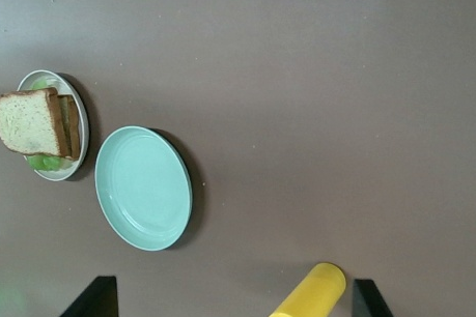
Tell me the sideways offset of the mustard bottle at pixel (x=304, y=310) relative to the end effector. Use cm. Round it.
right 5 centimetres
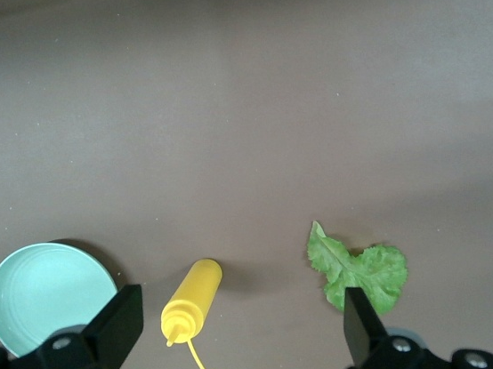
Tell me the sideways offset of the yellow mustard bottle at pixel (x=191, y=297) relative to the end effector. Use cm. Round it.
left 8 centimetres
